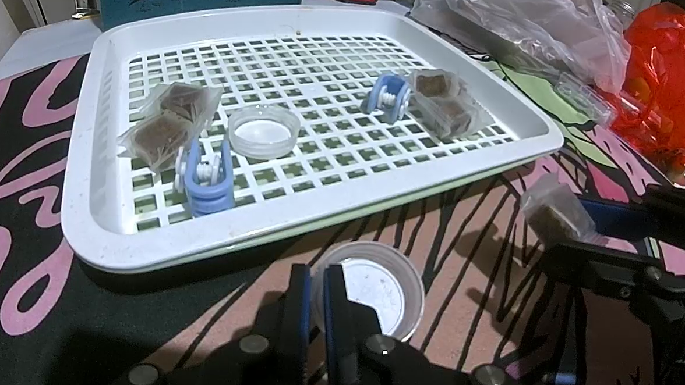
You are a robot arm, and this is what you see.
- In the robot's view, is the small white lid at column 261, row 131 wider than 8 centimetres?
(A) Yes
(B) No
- B
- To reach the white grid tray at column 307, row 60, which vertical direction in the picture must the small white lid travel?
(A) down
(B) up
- B
